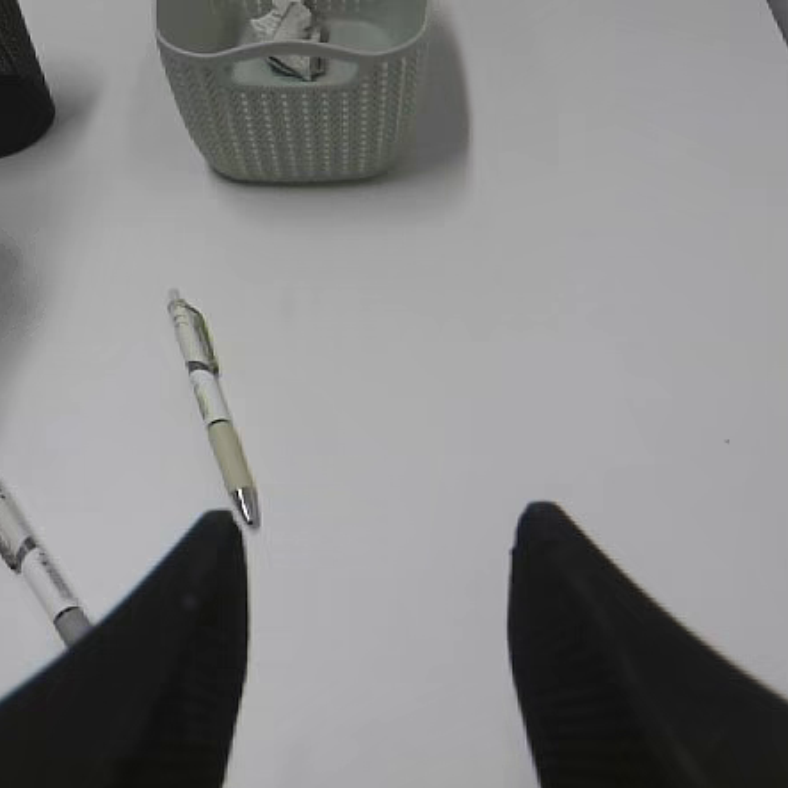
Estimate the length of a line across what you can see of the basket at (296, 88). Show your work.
Actual size ~ 13.0 cm
Edge pixels: (173, 92), (417, 92)
Size in the image = 417 - 173 = 244 px
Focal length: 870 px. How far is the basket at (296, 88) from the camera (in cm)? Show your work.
Depth = focal length * actual size / size in the image = 870 * 13.0 / 244 = 46.4 cm
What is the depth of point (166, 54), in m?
0.449
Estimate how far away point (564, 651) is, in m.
0.094
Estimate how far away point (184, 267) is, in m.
0.475
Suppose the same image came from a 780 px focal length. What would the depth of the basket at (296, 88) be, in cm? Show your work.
Depth = focal length * actual size / size in the image = 780 * 13.0 / 244 = 41.6 cm
